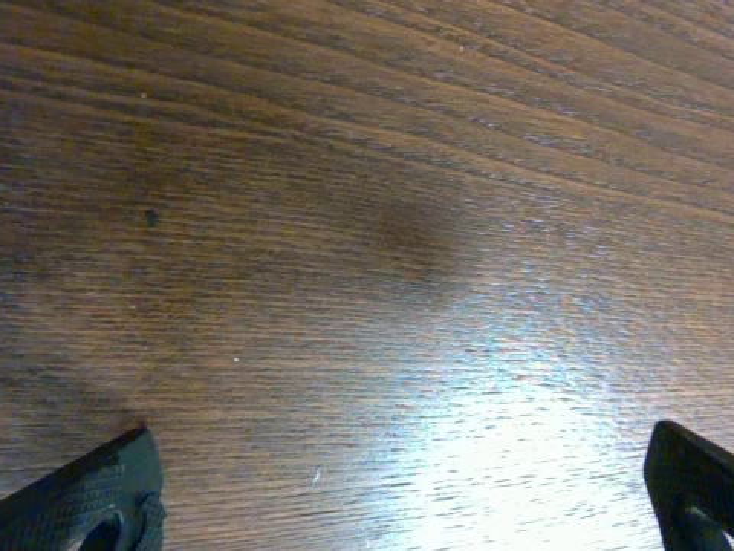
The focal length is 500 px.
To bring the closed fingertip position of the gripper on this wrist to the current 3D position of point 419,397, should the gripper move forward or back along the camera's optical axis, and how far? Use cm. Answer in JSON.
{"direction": "forward", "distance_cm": 2.3}

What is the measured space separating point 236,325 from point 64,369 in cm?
3.1

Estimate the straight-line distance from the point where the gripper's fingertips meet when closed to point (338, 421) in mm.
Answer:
22

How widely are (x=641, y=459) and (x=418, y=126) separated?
0.121 meters

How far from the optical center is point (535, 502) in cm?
13.6

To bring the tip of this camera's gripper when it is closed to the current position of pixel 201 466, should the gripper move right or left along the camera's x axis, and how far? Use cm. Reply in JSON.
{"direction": "left", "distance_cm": 4.1}

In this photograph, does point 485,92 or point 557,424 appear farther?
point 557,424

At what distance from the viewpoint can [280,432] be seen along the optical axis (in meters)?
0.110

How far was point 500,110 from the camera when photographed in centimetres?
10.8

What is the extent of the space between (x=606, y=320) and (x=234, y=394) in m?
0.096

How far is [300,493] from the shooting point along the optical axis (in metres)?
0.114

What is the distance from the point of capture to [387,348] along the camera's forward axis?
0.112 metres

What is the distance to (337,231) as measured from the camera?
0.340 feet

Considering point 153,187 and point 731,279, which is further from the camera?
point 731,279

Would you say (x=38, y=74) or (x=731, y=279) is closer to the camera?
(x=38, y=74)

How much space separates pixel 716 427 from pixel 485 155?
0.124m

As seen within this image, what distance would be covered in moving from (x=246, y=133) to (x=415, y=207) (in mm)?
37

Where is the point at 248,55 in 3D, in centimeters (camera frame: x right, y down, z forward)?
(-2.1, -4.0, 9.2)

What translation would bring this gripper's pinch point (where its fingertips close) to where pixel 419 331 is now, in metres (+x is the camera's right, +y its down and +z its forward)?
(0.006, -0.021, 0.019)

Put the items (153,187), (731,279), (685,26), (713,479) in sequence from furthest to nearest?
(731,279)
(685,26)
(153,187)
(713,479)

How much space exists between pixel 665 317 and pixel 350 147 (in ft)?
0.336

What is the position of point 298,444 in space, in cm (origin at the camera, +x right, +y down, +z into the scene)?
(-1.5, 3.7, 11.1)

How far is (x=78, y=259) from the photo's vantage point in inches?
3.61

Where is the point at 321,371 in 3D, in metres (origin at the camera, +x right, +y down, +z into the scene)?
(-0.010, 0.021, 0.109)

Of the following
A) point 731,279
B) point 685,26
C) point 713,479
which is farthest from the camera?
point 731,279

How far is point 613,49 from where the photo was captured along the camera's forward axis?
113 millimetres

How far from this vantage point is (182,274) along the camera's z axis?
9.7cm
